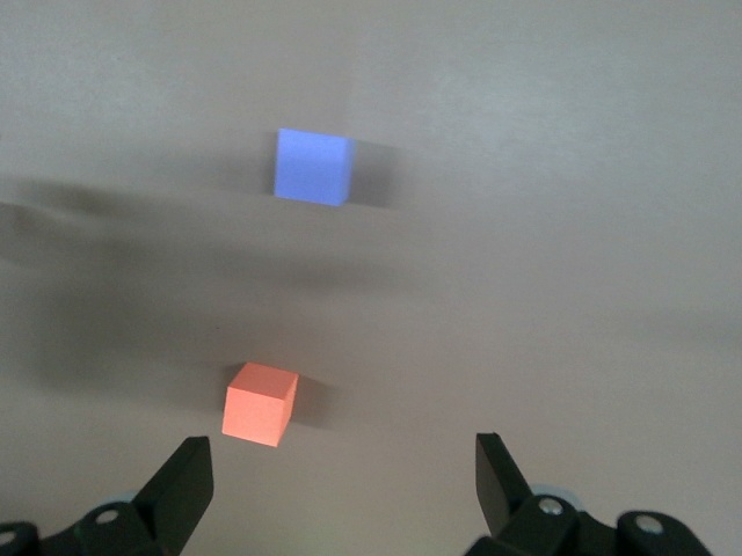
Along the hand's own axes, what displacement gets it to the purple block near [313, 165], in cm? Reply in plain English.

Approximately 4.0 centimeters left, 13.3 centimeters up and 24.8 centimeters forward.

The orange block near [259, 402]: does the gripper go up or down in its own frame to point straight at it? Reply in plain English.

To aim directly at the orange block near [259, 402], the end effector must shift, in its own frame, down.

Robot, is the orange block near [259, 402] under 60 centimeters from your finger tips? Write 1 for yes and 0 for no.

1

